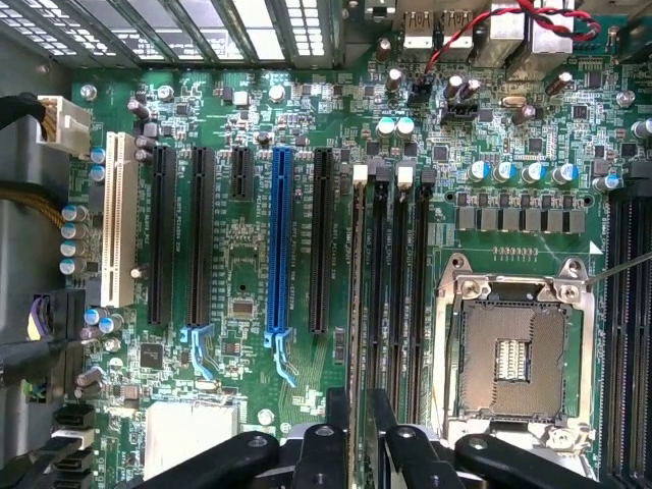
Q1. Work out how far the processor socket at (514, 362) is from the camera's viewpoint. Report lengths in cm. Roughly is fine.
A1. ~20 centimeters

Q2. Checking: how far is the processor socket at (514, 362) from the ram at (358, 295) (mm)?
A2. ~84 millimeters

